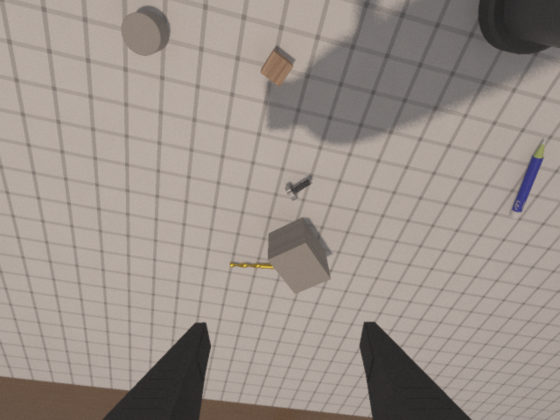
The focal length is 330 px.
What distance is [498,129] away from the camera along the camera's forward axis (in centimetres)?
35.6

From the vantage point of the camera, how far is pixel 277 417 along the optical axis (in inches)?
82.35

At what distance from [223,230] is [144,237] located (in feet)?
0.34

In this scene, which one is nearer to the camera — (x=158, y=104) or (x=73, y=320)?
(x=158, y=104)

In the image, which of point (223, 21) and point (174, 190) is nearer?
point (223, 21)

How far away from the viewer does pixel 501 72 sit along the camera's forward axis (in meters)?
0.33

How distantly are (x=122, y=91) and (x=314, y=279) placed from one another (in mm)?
295

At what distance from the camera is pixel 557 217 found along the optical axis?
16.55 inches

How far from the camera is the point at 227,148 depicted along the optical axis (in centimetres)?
36.5

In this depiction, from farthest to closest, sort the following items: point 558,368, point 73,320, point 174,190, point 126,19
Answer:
point 558,368
point 73,320
point 174,190
point 126,19

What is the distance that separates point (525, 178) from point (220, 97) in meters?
0.36

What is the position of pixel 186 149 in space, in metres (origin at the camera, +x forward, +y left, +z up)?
(0.365, 0.103, 0.067)

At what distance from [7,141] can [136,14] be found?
0.22m

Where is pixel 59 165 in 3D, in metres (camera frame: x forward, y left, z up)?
(0.374, 0.250, 0.050)

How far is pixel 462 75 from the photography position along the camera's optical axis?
326 millimetres

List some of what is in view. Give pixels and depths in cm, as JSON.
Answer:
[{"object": "bolt", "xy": [297, 189], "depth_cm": 38.0}, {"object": "block", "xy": [297, 256], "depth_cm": 38.4}, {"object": "pen", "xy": [528, 182], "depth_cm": 38.1}, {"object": "cylinder", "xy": [144, 32], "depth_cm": 27.8}, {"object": "cube", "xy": [276, 67], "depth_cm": 30.0}]

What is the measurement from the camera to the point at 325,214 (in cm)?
41.4

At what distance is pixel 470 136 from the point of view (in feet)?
1.18
